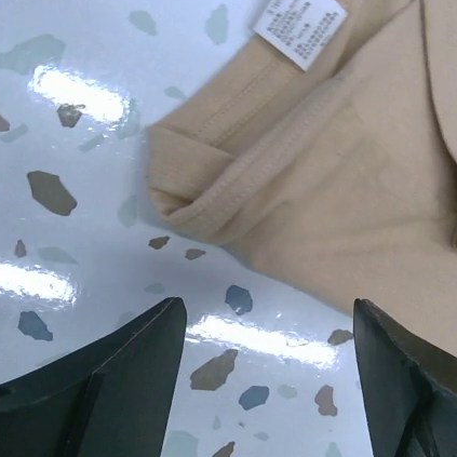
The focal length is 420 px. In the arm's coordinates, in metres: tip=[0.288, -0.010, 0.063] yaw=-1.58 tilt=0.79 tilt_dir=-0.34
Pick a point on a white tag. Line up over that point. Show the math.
White tag: pixel (301, 17)
Spot straight below the gripper: (236, 278)
Offset right in the image: about 0.029 m
Offset up in the image: about 0.118 m
Image right, in the arm's axes = (cos(yaw), sin(yaw)) = (cos(-1.58), sin(-1.58)) = (-0.009, -1.000)
Image up, in the arm's axes = (-sin(yaw), cos(yaw)) = (1.000, -0.009)
Move = offset right * image right + offset up * image up = 0.029 * (-0.009, -1.000) + 0.118 * (1.000, -0.009) = (0.118, -0.030) m
New position = tip + move = (0.288, -0.010) + (0.118, -0.030) = (0.406, -0.040) m
Length of the move = sqrt(0.118^2 + (-0.030)^2) = 0.122 m
Lined up to begin with (within 0.02 m)? 0.122 >= 0.02, so no
